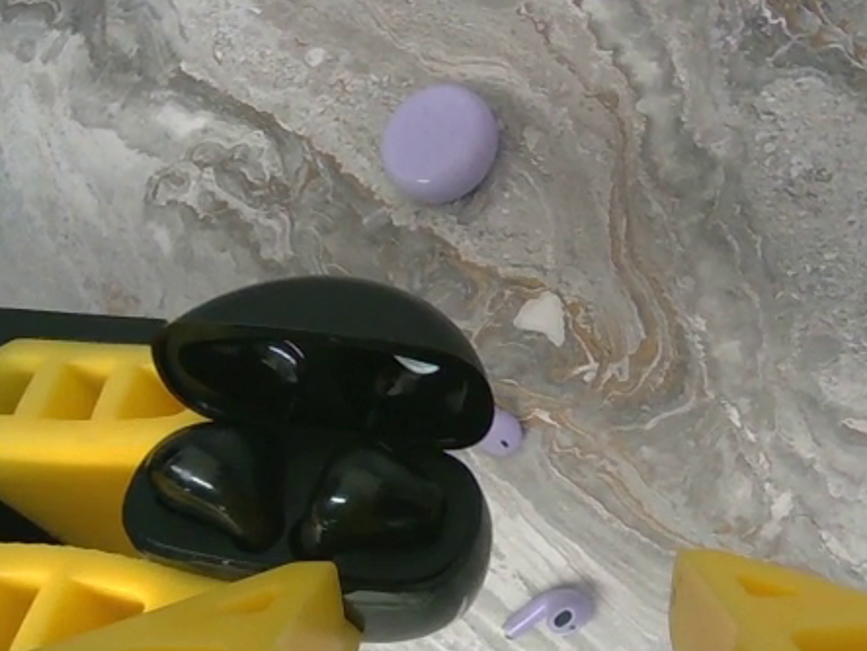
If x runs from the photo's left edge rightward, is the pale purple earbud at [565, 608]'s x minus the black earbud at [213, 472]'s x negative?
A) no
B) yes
A) no

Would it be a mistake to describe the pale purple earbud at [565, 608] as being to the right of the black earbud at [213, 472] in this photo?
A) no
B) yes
A) no

